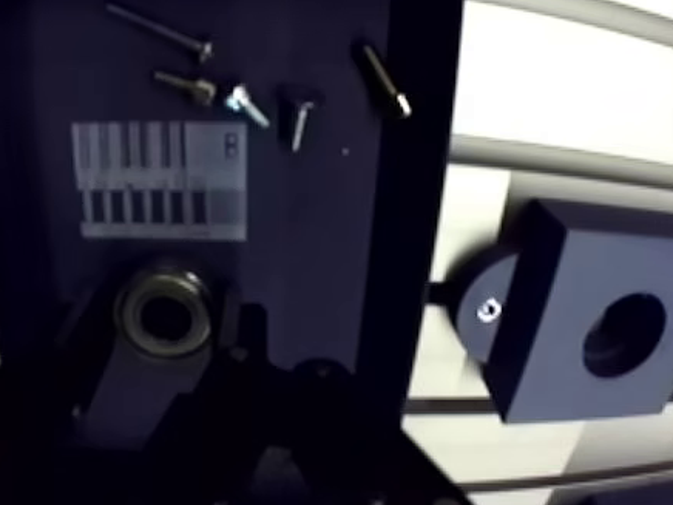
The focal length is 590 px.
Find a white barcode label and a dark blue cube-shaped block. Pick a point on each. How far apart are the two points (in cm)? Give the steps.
White barcode label: at (159, 169), depth ≈ 16.6 cm
Dark blue cube-shaped block: at (613, 297), depth ≈ 16.6 cm
Offset across the image ≈ 14.6 cm
Depth offset = 16.6 - 16.6 = 0.0 cm
Distance = sqrt(offset across the image^2 + depth offset^2) = sqrt(14.6^2 + 0.0^2) = 14.6 cm
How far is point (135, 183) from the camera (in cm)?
16.7
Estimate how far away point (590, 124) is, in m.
0.17
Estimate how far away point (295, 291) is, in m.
0.18
